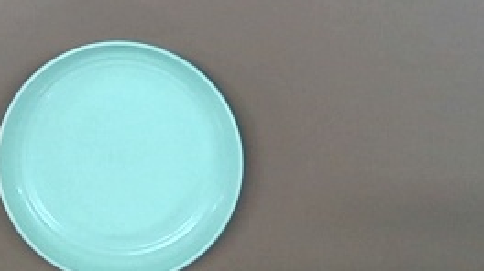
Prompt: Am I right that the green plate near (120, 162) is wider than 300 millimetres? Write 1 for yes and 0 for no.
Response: 0

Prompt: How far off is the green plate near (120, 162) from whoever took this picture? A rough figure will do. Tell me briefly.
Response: It's about 591 millimetres away.

